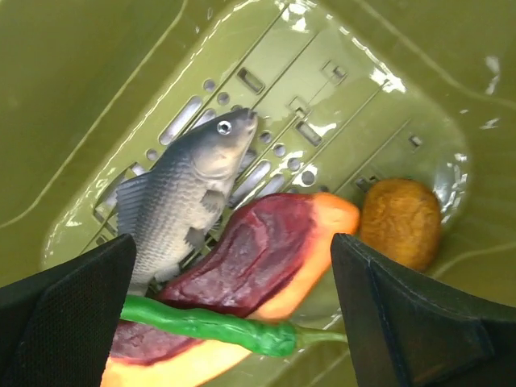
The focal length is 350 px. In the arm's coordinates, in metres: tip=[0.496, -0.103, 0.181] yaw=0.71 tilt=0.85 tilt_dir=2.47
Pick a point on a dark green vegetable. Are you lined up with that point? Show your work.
Dark green vegetable: at (271, 340)
Where the gripper would land, going straight down: (269, 215)
Error right in the image ≈ 0.006 m
Error up in the image ≈ -0.083 m
Image right, in the arm's axes = (cos(yaw), sin(yaw)) = (cos(0.71), sin(0.71)) = (0.758, 0.652)
Image up, in the arm's axes = (-sin(yaw), cos(yaw)) = (-0.652, 0.758)
Move = error right · image right + error up · image up = 0.006 · (0.758, 0.652) + (-0.083) · (-0.652, 0.758) = (0.059, -0.059) m
Goal = tip + move = (0.496, -0.103) + (0.059, -0.059) = (0.555, -0.162) m
Length of the move = √(0.059² + (-0.059)²) = 0.083 m
Lined up (within 0.02 m)? 0.083 ≥ 0.02, so no
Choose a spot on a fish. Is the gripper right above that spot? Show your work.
Fish: at (172, 201)
Where the gripper would land, going straight down: (269, 215)
Error right in the image ≈ -0.069 m
Error up in the image ≈ 0.010 m
Image right, in the arm's axes = (cos(yaw), sin(yaw)) = (cos(0.71), sin(0.71)) = (0.758, 0.652)
Image up, in the arm's axes = (-sin(yaw), cos(yaw)) = (-0.652, 0.758)
Move = error right · image right + error up · image up = -0.069 · (0.758, 0.652) + 0.010 · (-0.652, 0.758) = (-0.059, -0.037) m
Goal = tip + move = (0.496, -0.103) + (-0.059, -0.037) = (0.437, -0.140) m
Length of the move = √((-0.059)² + (-0.037)²) = 0.070 m
Lined up (within 0.02 m)? 0.070 ≥ 0.02, so no
